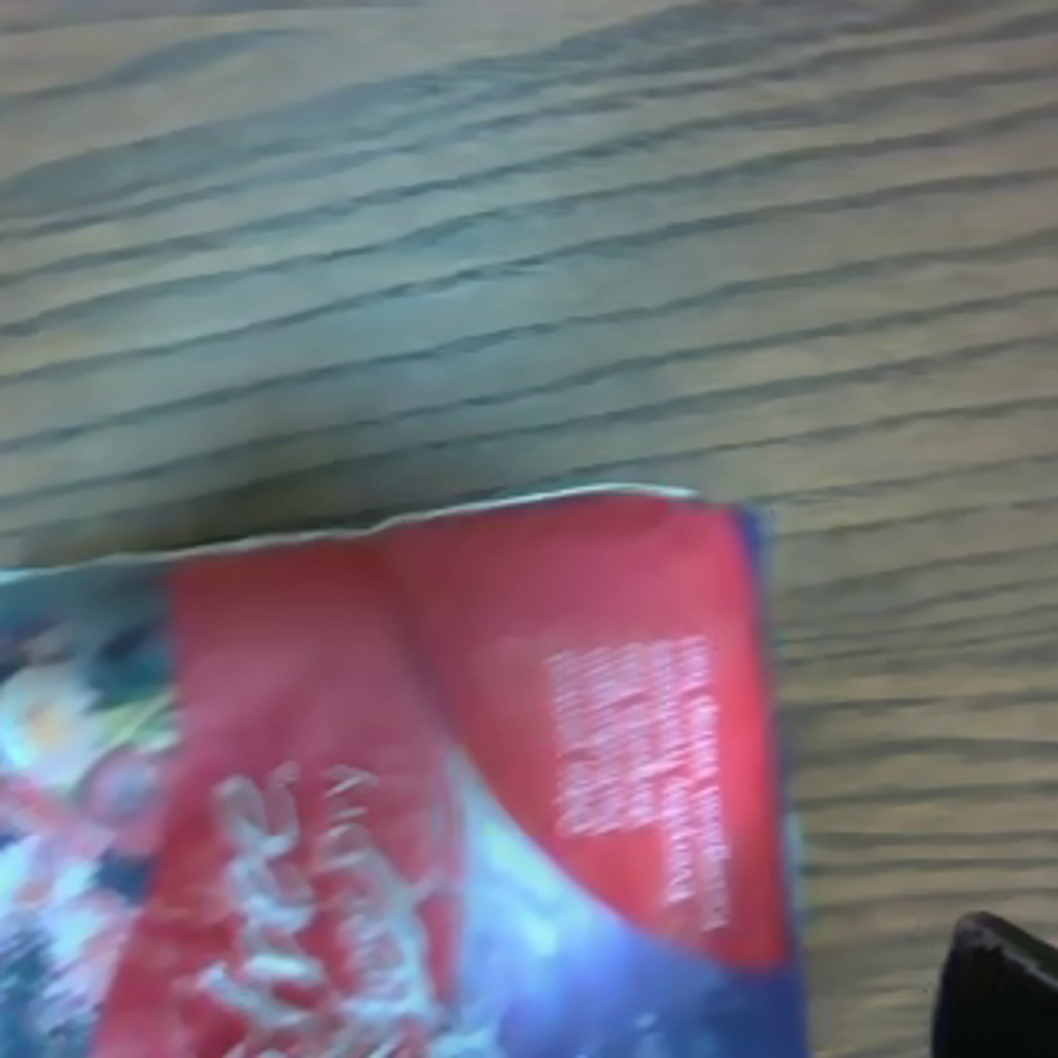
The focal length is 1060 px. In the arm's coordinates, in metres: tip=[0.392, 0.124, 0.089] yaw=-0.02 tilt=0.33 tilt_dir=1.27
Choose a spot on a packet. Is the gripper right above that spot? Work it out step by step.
Packet: pixel (390, 853)
Going straight down, the gripper lands at: (421, 840)
Error right in the image ≈ -0.003 m
Error up in the image ≈ -0.001 m
Image right, in the arm's axes = (cos(yaw), sin(yaw)) = (cos(-0.02), sin(-0.02)) = (1.000, -0.020)
Image up, in the arm's axes = (-sin(yaw), cos(yaw)) = (0.020, 1.000)
Move = error right × image right + error up × image up = -0.003 × (1.000, -0.020) + (-0.001) × (0.020, 1.000) = (-0.003, -0.001) m
New position = tip + move = (0.392, 0.124) + (-0.003, -0.001) = (0.389, 0.123) m
Length of the move = √((-0.003)² + (-0.001)²) = 0.003 m
Lined up (within 0.02 m)? 0.003 < 0.02, so yes
